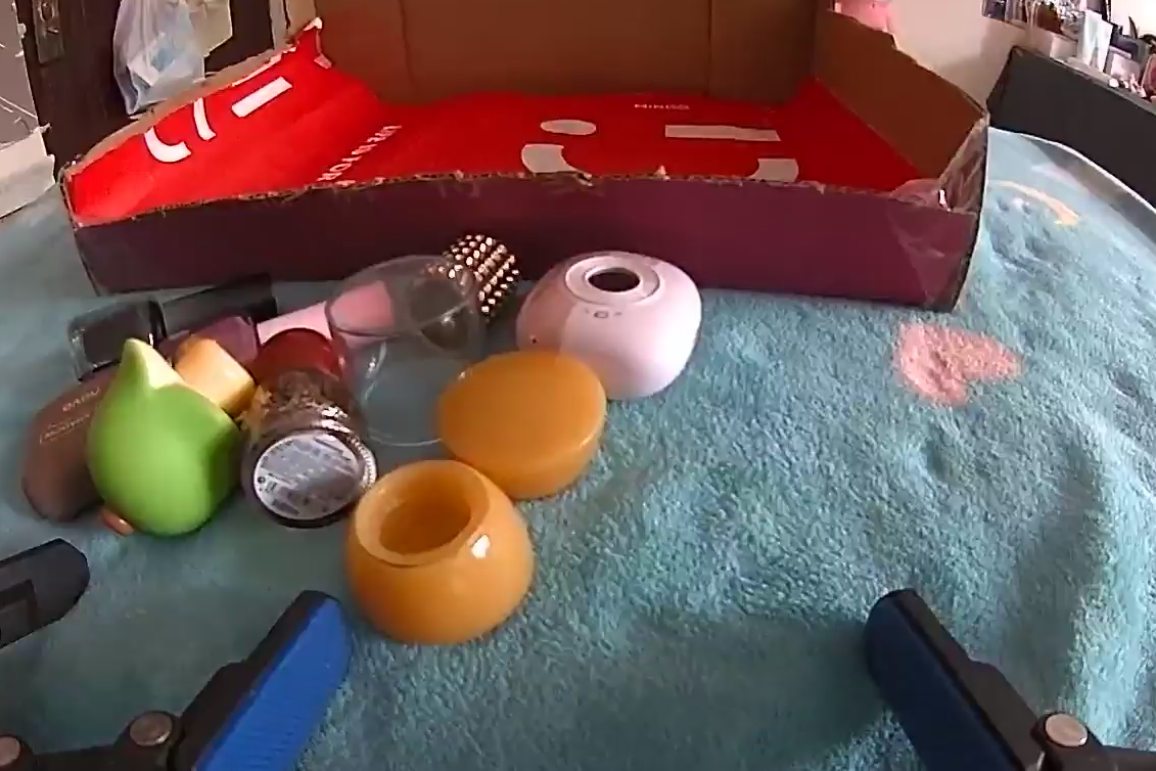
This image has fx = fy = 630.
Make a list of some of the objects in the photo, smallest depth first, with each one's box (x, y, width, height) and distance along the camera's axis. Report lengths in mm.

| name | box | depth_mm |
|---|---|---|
| green toy figure | [86, 339, 154, 197] | 112 |
| glass spice jar | [241, 328, 136, 200] | 121 |
| orange round lid | [437, 350, 169, 149] | 131 |
| clear glass cup | [326, 257, 159, 190] | 134 |
| white pink round device | [516, 253, 185, 147] | 150 |
| gold studded cylinder | [445, 233, 75, 90] | 177 |

